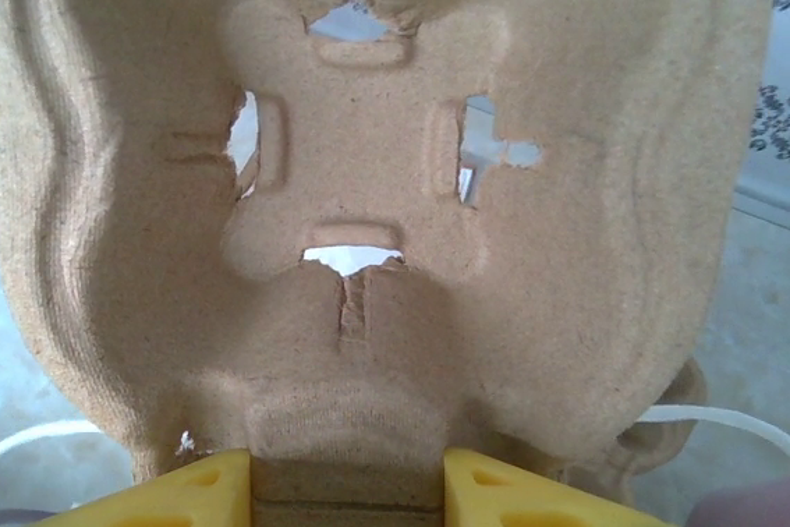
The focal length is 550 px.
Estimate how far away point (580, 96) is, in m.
0.077
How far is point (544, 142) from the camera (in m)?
0.082
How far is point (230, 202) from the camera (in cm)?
9.6
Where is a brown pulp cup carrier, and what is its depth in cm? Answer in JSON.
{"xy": [537, 312], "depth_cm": 8.7}
